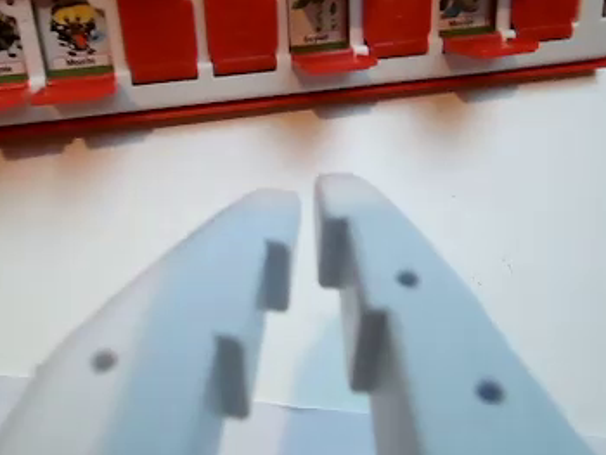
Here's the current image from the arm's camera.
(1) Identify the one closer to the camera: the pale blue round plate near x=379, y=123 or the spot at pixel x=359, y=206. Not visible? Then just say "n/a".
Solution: n/a
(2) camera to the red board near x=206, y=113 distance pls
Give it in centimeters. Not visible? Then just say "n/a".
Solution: 23.9
